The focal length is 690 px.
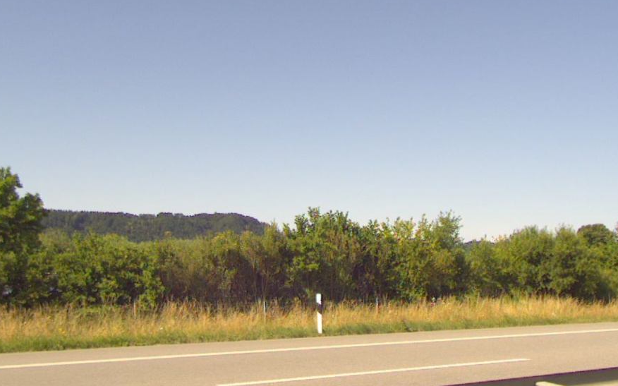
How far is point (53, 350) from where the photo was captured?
1228 cm

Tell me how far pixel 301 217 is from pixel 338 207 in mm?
1849

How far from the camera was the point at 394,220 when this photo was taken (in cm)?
3364

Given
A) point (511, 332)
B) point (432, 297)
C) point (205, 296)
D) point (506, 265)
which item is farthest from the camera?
point (506, 265)

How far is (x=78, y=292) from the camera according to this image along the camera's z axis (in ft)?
79.6

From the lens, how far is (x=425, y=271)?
34070mm

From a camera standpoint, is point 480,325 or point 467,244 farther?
point 467,244

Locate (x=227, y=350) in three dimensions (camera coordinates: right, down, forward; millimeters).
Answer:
(-1479, 2733, 12299)

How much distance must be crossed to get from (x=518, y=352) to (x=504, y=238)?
91.0 ft

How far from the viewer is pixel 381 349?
12519 mm

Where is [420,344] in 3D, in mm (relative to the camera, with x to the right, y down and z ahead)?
(2124, 2805, 13335)

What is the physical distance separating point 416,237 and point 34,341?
2209cm

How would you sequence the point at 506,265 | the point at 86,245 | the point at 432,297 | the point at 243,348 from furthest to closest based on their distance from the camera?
the point at 506,265 > the point at 432,297 > the point at 86,245 > the point at 243,348

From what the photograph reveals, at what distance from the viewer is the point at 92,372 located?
9.42 m

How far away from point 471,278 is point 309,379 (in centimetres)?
2925

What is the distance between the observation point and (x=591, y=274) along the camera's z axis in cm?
3673

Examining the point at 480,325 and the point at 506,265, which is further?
the point at 506,265

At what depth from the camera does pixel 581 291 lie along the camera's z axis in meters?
40.3

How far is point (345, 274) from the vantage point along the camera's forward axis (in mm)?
32205

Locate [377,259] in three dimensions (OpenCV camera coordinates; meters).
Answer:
(3.08, 2.97, 32.14)

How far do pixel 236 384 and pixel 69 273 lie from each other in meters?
17.8

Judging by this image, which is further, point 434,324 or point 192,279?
point 192,279

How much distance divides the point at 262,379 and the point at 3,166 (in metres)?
61.4
